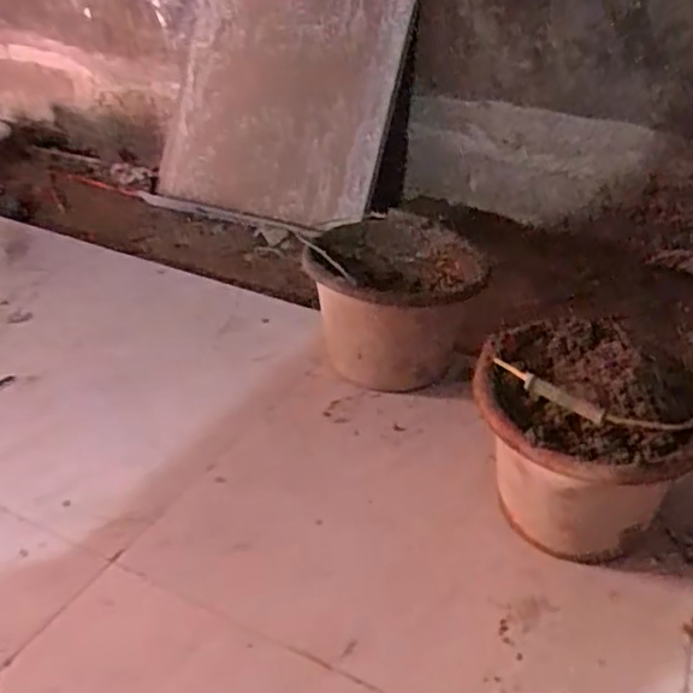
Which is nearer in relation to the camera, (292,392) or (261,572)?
(261,572)

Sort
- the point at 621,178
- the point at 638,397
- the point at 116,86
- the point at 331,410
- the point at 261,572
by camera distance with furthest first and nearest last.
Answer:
the point at 116,86 > the point at 621,178 > the point at 331,410 > the point at 261,572 > the point at 638,397

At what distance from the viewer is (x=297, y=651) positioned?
73.6cm

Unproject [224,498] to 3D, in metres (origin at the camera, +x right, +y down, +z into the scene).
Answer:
(-0.146, 0.183, 0.899)

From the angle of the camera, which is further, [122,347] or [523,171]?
[523,171]

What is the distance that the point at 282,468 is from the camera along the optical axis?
3.110ft

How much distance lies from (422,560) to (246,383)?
425 millimetres

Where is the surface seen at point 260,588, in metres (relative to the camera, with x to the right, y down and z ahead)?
(-0.090, 0.256, 0.794)

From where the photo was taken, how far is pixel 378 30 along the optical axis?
143.6 centimetres

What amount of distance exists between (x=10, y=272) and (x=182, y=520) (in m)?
0.73

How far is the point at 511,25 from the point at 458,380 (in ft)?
2.46

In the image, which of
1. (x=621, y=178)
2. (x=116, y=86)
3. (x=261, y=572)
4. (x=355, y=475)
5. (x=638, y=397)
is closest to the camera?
(x=638, y=397)

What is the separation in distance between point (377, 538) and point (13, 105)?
2.20 meters

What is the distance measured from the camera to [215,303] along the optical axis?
51.48 inches

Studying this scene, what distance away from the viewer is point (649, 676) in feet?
2.31

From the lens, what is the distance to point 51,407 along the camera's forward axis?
1086mm

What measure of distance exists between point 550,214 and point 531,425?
3.185 ft

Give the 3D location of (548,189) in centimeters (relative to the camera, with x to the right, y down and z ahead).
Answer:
(45.4, -35.3, 157.0)

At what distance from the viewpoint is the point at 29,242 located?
1.50 metres

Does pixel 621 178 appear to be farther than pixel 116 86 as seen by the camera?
No

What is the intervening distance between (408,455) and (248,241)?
78.9 cm

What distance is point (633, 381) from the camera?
2.408 feet

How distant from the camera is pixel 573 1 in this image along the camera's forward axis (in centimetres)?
124.6
